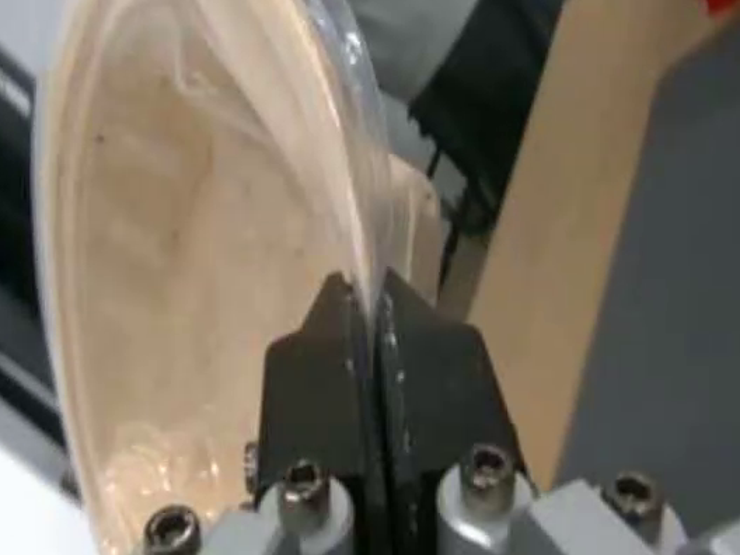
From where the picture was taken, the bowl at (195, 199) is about 0.18 m away.
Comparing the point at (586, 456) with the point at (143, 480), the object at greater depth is the point at (586, 456).
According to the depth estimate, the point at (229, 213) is 0.18 m from the camera.
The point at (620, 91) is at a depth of 0.78 m.
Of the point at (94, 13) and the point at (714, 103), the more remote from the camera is the point at (714, 103).
